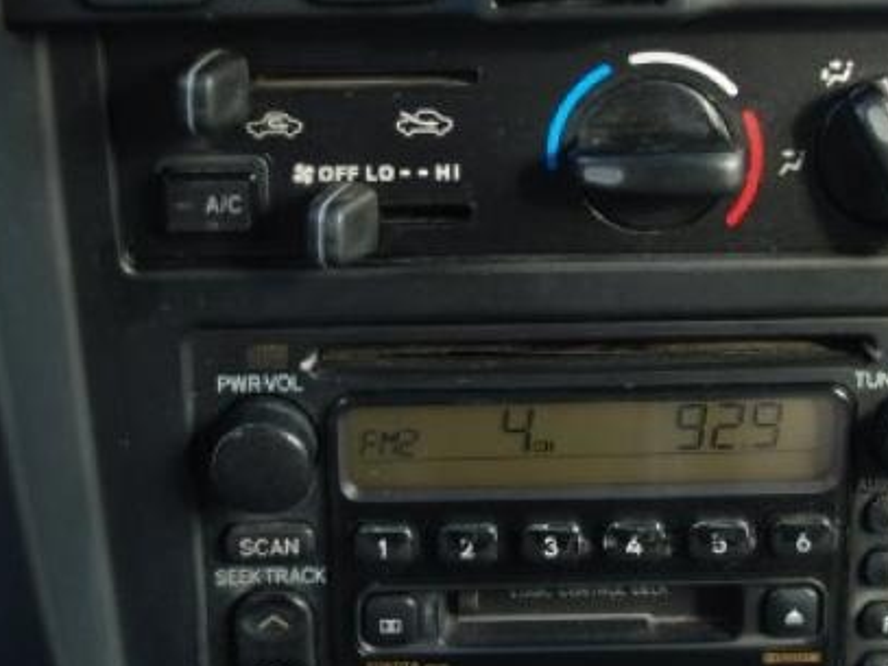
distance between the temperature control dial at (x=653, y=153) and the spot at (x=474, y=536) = 5.0 inches
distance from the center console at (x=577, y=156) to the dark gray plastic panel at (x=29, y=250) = 5.8 inches
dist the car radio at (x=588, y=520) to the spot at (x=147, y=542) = 4.8 inches
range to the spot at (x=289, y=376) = 29.1 inches
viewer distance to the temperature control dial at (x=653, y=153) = 27.4 inches
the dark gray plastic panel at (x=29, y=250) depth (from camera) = 28.3 inches
